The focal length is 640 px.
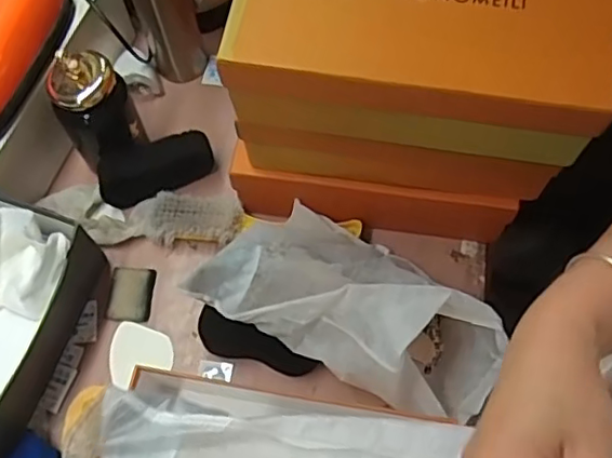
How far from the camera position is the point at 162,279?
2.282 ft

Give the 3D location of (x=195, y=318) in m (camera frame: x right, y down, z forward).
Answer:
(-0.116, 0.094, 0.674)

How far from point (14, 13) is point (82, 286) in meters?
0.282

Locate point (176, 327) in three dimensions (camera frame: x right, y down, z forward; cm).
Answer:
(-13.6, 10.4, 67.3)

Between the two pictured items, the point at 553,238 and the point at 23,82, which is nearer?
the point at 23,82

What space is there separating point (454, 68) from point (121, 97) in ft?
1.149

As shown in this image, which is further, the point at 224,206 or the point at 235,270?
the point at 224,206

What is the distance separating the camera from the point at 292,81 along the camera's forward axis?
0.485m

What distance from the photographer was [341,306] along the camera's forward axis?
1.935 ft

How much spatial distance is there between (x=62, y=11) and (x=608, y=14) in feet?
1.801

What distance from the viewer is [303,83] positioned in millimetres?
483

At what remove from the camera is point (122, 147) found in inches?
27.42

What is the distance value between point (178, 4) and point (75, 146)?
0.197 metres

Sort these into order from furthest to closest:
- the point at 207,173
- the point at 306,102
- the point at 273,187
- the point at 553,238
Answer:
the point at 553,238, the point at 207,173, the point at 273,187, the point at 306,102

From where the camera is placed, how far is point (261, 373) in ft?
2.142

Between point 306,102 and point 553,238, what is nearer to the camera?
point 306,102

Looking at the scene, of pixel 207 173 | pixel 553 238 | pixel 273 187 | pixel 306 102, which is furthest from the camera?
pixel 553 238

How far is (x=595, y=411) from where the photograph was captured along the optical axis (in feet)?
0.962

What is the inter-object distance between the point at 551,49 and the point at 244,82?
1.049 ft

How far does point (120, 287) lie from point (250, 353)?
159 mm

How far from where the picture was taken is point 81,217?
709mm

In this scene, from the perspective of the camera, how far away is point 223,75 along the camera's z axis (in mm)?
499

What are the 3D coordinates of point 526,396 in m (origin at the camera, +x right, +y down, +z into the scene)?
(0.103, 0.079, 0.301)
